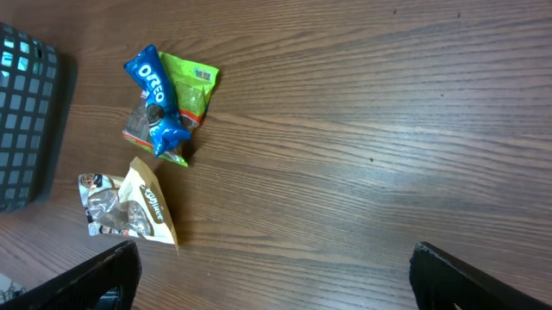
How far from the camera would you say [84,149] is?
22.41 inches

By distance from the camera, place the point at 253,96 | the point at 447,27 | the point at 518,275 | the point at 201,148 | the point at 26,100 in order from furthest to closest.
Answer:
1. the point at 26,100
2. the point at 201,148
3. the point at 253,96
4. the point at 447,27
5. the point at 518,275

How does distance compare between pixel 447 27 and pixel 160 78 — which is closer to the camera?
pixel 447 27

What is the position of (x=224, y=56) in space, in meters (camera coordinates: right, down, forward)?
(-0.076, -0.152, 0.436)

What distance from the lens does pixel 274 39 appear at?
401 mm

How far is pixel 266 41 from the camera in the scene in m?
0.407

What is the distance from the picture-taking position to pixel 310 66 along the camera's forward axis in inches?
14.80

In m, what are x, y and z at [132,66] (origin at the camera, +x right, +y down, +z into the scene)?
(-0.211, -0.130, 0.415)

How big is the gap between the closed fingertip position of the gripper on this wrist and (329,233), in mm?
274

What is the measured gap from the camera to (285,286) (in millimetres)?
371

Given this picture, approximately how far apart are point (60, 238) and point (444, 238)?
70.1 centimetres

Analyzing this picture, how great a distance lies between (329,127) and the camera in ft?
1.182

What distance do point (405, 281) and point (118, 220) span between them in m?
0.418

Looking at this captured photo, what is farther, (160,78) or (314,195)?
(160,78)

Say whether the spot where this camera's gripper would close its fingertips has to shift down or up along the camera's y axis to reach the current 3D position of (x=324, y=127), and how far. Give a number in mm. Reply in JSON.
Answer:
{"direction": "up", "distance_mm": 68}

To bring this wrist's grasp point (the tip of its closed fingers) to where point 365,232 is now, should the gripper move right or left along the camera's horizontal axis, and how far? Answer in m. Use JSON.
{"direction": "right", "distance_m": 0.110}

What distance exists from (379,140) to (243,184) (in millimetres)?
195

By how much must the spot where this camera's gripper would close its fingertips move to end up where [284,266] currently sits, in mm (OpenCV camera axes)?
(15, 116, 279)

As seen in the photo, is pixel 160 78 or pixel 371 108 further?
pixel 160 78

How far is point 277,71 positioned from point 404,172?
215mm

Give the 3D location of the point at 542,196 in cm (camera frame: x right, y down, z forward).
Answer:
(26.0, 4.2, 26.8)

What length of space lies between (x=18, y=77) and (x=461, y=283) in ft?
2.256

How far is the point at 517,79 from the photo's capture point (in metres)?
0.282

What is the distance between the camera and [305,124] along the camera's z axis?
0.374 metres

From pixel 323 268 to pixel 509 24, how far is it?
0.339 meters

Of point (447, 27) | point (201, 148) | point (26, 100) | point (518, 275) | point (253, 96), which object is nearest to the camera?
point (518, 275)

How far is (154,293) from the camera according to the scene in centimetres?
46.7
